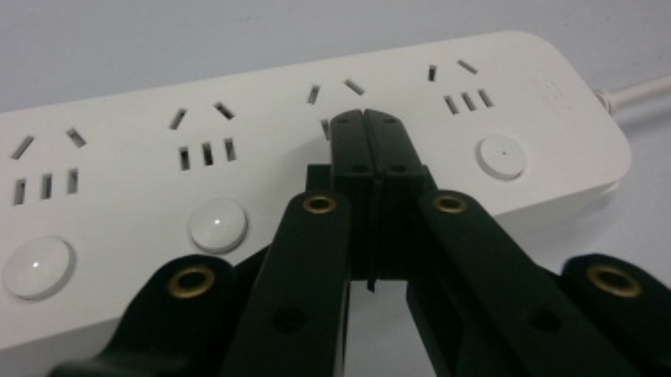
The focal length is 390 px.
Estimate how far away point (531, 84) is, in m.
0.133
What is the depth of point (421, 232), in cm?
7.3
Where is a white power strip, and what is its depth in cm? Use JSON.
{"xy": [251, 171], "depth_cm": 10.9}
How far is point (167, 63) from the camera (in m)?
0.167
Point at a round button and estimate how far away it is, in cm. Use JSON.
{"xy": [219, 224], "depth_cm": 9.9}
